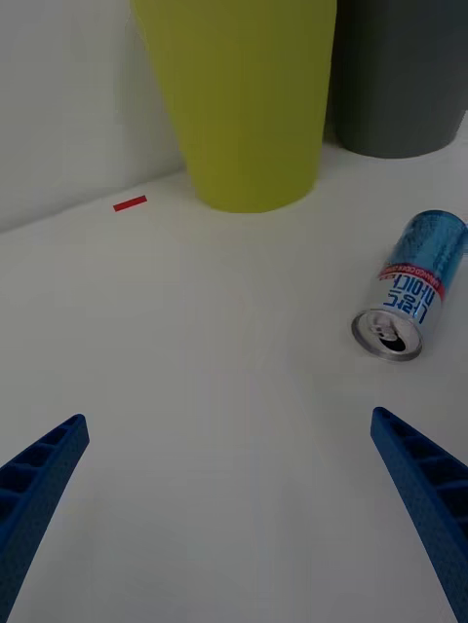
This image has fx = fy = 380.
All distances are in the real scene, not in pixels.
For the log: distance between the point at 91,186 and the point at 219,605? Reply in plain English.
Somewhere around 50 cm.

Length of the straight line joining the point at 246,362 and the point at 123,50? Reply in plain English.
They're about 39 cm apart.

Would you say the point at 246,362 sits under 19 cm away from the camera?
no

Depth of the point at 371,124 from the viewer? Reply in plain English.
It's roughly 46 cm from the lens.

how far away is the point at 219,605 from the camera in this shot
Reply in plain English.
Roughly 20 cm.

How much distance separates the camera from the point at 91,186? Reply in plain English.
Looks like 52 cm.

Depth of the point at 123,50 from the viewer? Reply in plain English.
It's about 44 cm away.

